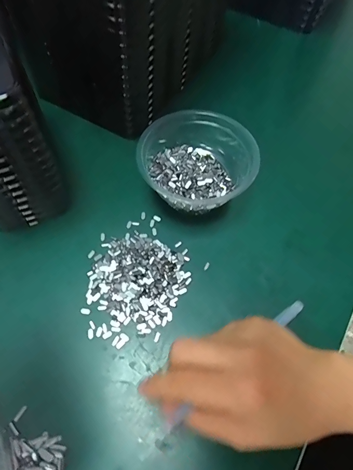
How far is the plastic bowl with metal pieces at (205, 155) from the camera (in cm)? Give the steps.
Edge pixels: (136, 161), (260, 161)
True size ≈ 12.4 cm
Size in pixels = 260 - 136 = 124 px
Focal length ≈ 330 px
Distance from the camera = focal length × true size / size in pixels = 330 × 12.4 / 124 = 33.0 cm
